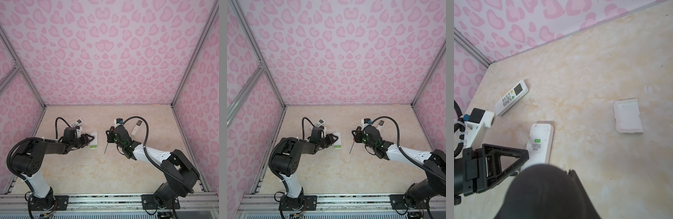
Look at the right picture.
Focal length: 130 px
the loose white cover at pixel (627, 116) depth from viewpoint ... 21.8 centimetres
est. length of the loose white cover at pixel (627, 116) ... 5.8 centimetres
